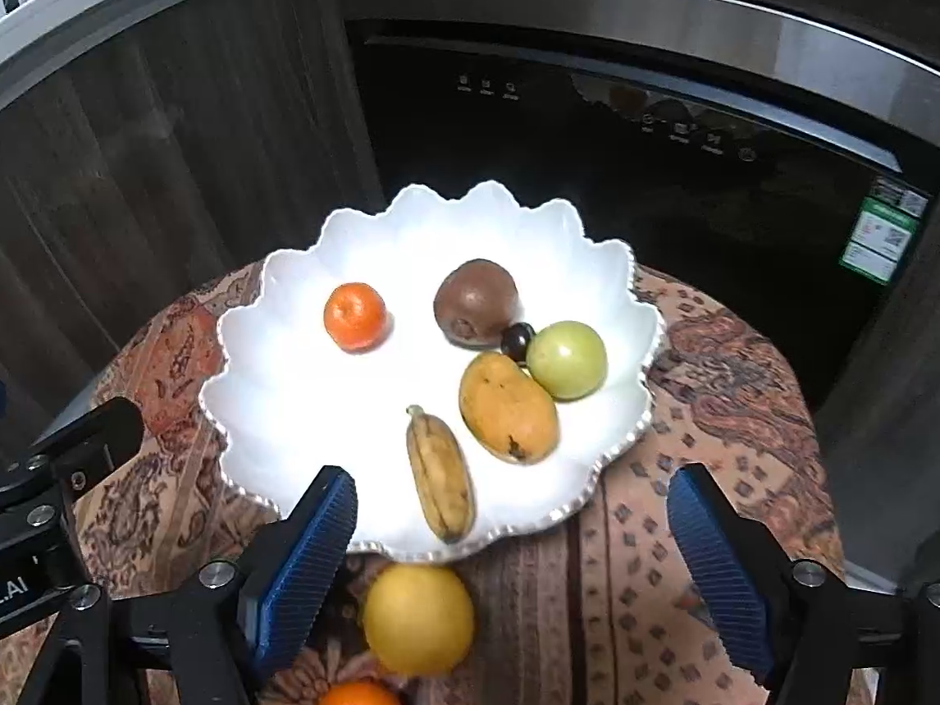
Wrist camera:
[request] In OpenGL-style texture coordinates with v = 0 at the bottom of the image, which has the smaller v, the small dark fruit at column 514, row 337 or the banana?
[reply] The banana
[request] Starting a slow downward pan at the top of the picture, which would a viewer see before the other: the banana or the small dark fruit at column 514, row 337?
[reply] The small dark fruit
